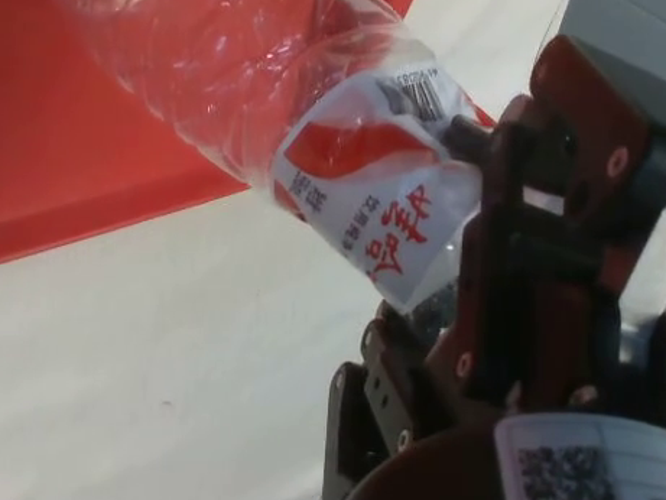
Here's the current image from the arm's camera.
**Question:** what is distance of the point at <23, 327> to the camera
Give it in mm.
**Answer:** Somewhere near 404 mm.

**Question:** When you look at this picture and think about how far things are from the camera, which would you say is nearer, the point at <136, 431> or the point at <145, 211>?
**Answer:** Closer: the point at <145, 211>

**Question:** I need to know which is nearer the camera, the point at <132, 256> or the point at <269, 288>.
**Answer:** Looks like the point at <132, 256>.

